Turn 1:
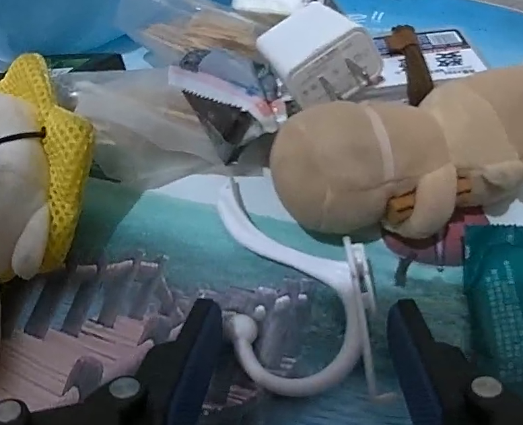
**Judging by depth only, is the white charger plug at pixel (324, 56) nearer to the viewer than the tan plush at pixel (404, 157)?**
No.

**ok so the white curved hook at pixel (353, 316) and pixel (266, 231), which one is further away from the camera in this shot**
Pixel (266, 231).

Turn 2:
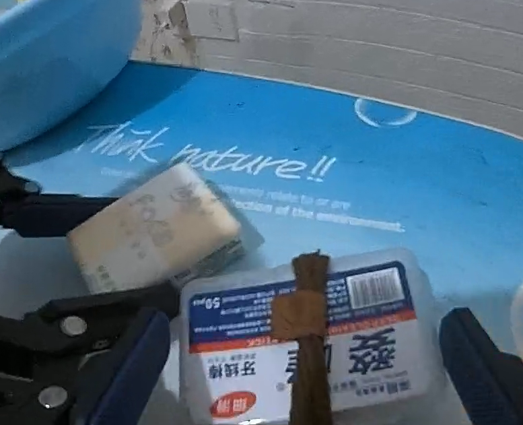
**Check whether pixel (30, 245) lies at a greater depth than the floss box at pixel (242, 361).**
Yes.

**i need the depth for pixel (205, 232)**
Roughly 15.1 centimetres from the viewpoint.

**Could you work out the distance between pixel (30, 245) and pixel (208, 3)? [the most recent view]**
69.0 centimetres

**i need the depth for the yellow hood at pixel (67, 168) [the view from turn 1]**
Roughly 13.7 centimetres.

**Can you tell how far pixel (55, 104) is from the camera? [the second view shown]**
Estimated at 21.2 centimetres.

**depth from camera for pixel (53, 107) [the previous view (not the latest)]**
Somewhere near 14.2 centimetres.

